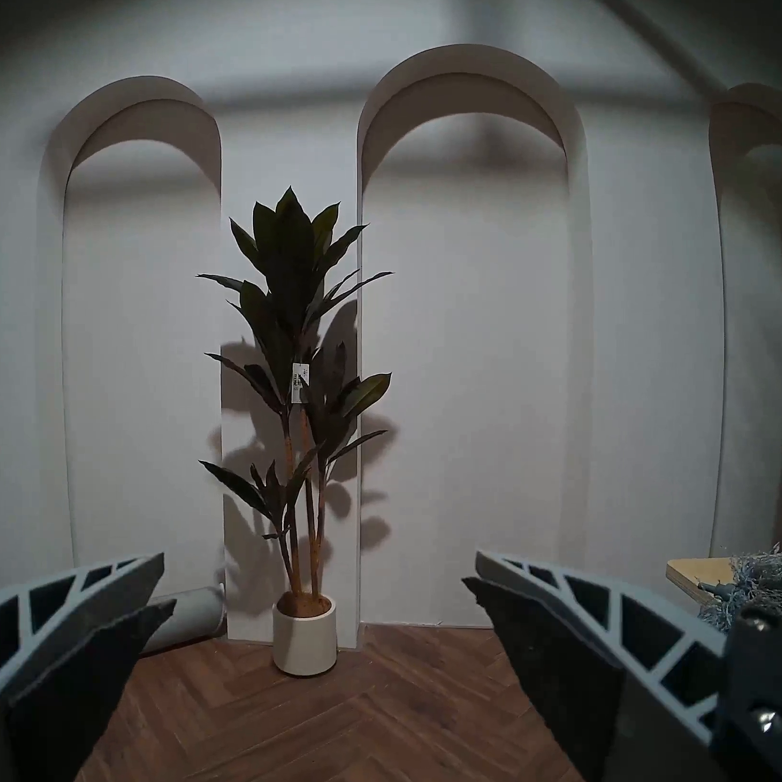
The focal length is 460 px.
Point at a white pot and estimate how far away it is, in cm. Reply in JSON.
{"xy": [305, 643], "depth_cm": 148.5}
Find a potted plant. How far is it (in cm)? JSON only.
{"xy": [292, 248], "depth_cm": 129.2}
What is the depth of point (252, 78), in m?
1.55
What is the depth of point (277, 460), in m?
1.67
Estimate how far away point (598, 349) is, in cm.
150.4
